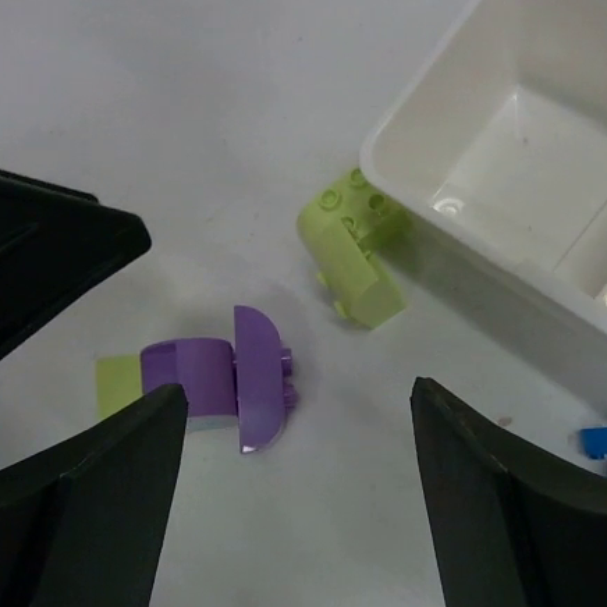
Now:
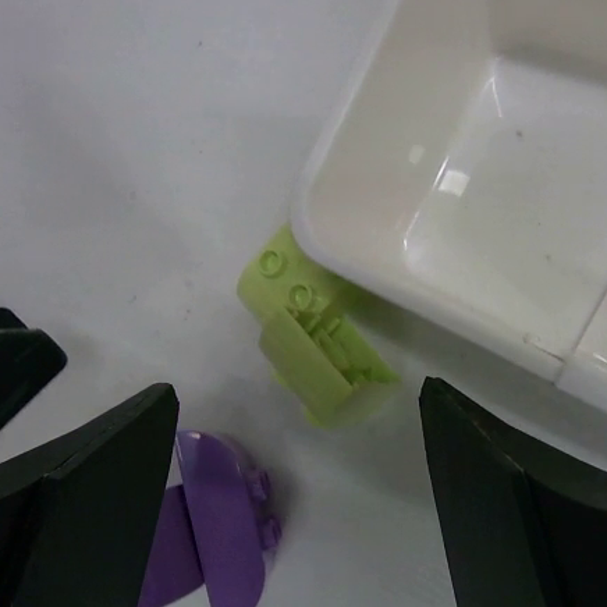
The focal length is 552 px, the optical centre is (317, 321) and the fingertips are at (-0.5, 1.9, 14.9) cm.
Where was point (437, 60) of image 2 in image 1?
[477, 75]
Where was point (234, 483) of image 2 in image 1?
[273, 348]
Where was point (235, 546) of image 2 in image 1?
[265, 395]
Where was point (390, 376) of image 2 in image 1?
[401, 301]
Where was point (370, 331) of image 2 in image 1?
[391, 266]
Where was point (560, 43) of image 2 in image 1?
[564, 83]
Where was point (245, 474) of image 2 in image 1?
[281, 345]
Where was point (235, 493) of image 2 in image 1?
[272, 355]
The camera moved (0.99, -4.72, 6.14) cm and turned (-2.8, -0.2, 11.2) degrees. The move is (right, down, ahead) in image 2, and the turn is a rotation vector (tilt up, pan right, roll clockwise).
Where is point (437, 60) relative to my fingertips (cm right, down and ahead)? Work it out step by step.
Match in image 1: (477, 75)
Lens distortion: small
Corrected for the turn = (477, 75) rotated by (2.8, 0.2, -11.2) degrees = (428, 14)
Parallax in y = 14 − 60 = -46 px
Pixels from centre = 14 − 321 = -307 px
Depth = (focal length × move down − pixels from centre × move ahead) ÷ parallax = (552 × (-4.72) − (-307) × 6.14) ÷ (-46) = (-2605.44 − (-1884.98)) ÷ (-46) = -720.46 ÷ (-46) = 15.7 cm
Right of the camera = (x − centre x) × depth ÷ focal length = (437 − 317) × 15.7 ÷ 552 = 3.4 cm
Down from the camera = (y − centre y) × depth ÷ focal length = (60 − 321) × 15.7 ÷ 552 = -7.4 cm
Offset = (right, down, depth) − fingertips = (3.4, -7.4, 15.7) − (-0.5, 1.9, 14.9) = (3.9, -9.3, 0.8) cm
Between the fingers? no
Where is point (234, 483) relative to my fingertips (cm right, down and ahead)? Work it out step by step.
Match in image 1: (273, 348)
Lens distortion: small
Corrected for the turn = (273, 348) rotated by (2.8, 0.2, -11.2) degrees = (278, 329)
Parallax in y = 329 − 483 = -154 px
Pixels from centre = 329 − 321 = 8 px
Depth = (focal length × move down − pixels from centre × move ahead) ÷ parallax = (552 × (-4.72) − 8 × 6.14) ÷ (-154) = (-2605.44 − 49.12) ÷ (-154) = -2654.56 ÷ (-154) = 17.2 cm
Right of the camera = (x − centre x) × depth ÷ focal length = (234 − 317) × 17.2 ÷ 552 = -2.6 cm
Down from the camera = (y − centre y) × depth ÷ focal length = (483 − 321) × 17.2 ÷ 552 = 5.0 cm
Offset = (right, down, depth) − fingertips = (-2.6, 5.0, 17.2) − (-0.5, 1.9, 14.9) = (-2.1, 3.1, 2.3) cm
Between the fingers? no
